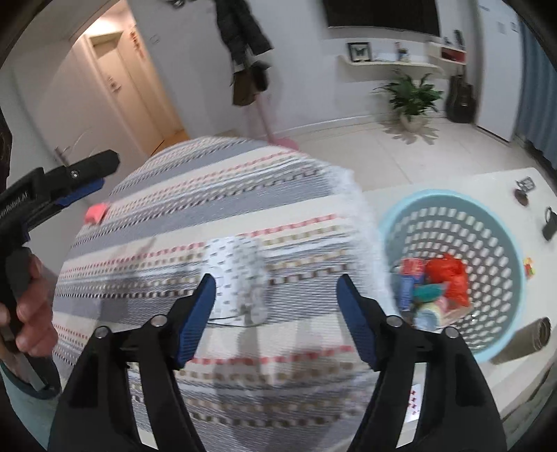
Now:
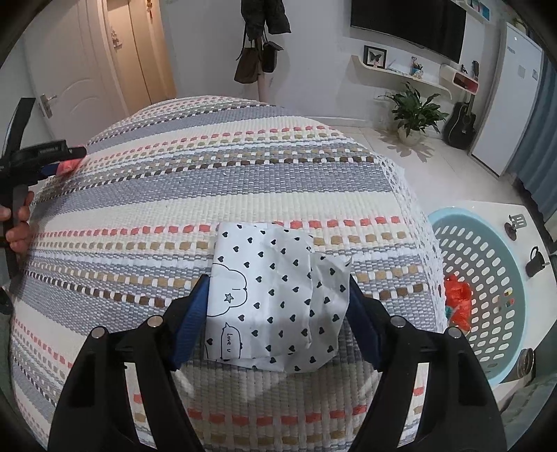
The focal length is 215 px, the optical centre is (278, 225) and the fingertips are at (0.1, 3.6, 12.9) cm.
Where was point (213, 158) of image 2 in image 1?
[205, 194]
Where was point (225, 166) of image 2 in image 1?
[213, 200]
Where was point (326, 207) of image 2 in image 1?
[280, 217]
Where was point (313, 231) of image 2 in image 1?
[266, 236]
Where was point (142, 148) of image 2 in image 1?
[156, 193]
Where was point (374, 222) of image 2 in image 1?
[313, 222]
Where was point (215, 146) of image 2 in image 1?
[206, 185]
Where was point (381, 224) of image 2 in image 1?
[318, 222]
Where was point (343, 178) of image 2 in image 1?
[293, 192]
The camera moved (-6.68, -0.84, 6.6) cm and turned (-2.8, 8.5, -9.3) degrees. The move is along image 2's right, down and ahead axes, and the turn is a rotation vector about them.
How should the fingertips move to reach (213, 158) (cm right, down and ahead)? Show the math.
Match in image 1: (205, 194)
Lens distortion: small
With the camera's turn undone = (205, 194) rotated by (2.8, -8.5, 9.3) degrees = (174, 166)
Disparity in x = 174 − 213 = -39 px
Pixels from centre = 174 − 278 = -104 px
Depth = (focal length × move right − pixels from centre × move ahead) ÷ disparity = (215 × (-6.68) − (-104) × 6.6) ÷ (-39) = (-1436.2 − (-686.4)) ÷ (-39) = -749.8 ÷ (-39) = 19.2 cm
Right of the camera ≈ -6.2 cm
Down from the camera ≈ -6.5 cm
Offset = (right, down, depth) − fingertips = (-6.2, -6.5, 19.2) − (0.1, 3.6, 12.9) = (-6.3, -10.1, 6.3) cm
If I closed now, would that point be between the fingertips? no
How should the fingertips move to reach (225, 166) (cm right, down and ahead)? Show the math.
Match in image 1: (213, 200)
Lens distortion: small
With the camera's turn undone = (213, 200) rotated by (2.8, -8.5, 9.3) degrees = (182, 174)
Disparity in x = 182 − 225 = -43 px
Pixels from centre = 182 − 278 = -96 px
Depth = (focal length × move right − pixels from centre × move ahead) ÷ disparity = (215 × (-6.68) − (-96) × 6.6) ÷ (-43) = (-1436.2 − (-633.6)) ÷ (-43) = -802.6 ÷ (-43) = 18.7 cm
Right of the camera ≈ -4.8 cm
Down from the camera ≈ -5.4 cm
Offset = (right, down, depth) − fingertips = (-4.8, -5.4, 18.7) − (0.1, 3.6, 12.9) = (-4.9, -9.0, 5.8) cm
If I closed now, would that point be between the fingertips? no
